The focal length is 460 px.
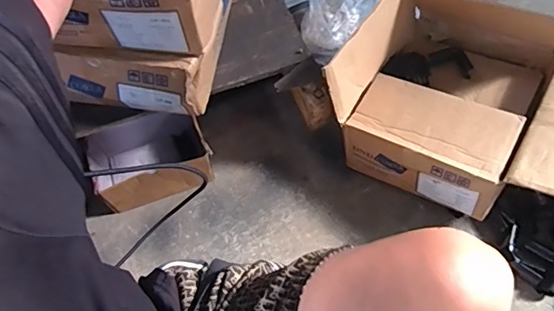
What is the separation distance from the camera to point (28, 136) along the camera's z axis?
10.27 inches

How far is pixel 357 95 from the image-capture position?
827 mm

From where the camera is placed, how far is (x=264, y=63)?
0.815 m

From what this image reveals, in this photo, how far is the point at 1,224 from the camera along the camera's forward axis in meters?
0.220

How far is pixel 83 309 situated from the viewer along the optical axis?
0.934 ft

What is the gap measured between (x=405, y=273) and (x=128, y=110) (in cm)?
55.4

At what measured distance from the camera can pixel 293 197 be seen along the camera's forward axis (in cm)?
88.8

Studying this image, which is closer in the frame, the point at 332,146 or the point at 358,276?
the point at 358,276

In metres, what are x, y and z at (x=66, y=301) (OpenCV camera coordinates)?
(-0.123, 0.085, 0.266)

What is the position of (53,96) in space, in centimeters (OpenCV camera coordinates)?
(-14.6, -3.9, 29.8)

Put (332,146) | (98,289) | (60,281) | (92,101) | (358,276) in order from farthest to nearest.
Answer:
(332,146) → (92,101) → (358,276) → (98,289) → (60,281)

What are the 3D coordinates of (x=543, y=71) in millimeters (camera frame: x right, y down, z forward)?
(494, -155, 848)

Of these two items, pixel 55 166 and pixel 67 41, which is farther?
pixel 67 41

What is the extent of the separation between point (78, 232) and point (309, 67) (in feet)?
1.917

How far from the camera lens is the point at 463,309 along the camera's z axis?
0.389 m

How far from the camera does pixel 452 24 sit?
0.905 m

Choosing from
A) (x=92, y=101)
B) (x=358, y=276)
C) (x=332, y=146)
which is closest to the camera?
(x=358, y=276)

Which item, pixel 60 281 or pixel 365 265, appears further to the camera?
pixel 365 265

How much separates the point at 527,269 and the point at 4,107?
81.9cm

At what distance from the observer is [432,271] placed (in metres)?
0.398

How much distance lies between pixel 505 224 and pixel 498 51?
1.089ft

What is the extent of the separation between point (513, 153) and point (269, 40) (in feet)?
1.488

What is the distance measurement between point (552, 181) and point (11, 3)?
2.272 ft
